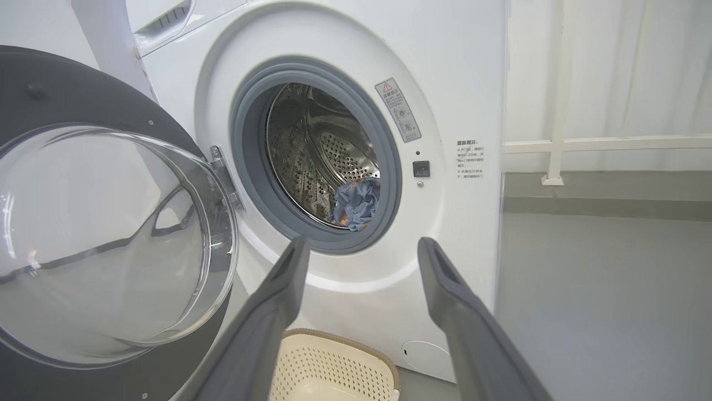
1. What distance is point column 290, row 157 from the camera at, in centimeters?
77.4 centimeters
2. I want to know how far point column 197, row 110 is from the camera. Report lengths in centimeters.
48.9 centimeters
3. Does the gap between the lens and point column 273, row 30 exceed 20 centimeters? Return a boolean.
True
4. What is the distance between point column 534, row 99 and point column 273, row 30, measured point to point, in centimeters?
109.9 centimeters
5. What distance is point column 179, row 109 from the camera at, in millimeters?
501 millimeters
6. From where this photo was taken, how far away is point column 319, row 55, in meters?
0.357 meters
